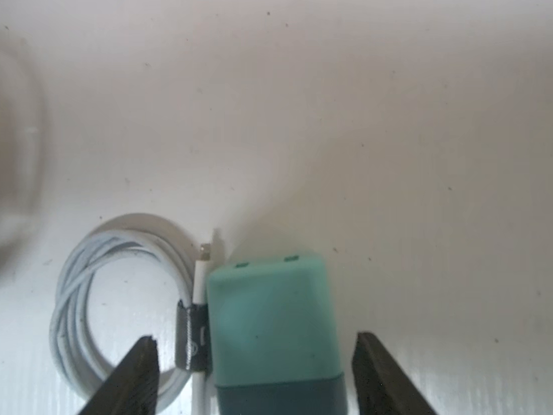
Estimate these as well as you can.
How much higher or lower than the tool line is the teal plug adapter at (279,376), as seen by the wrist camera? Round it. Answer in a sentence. Aligning the fingers with the teal plug adapter at (279,376), as seen in the wrist camera, takes a vertical move of 0.01 m down.
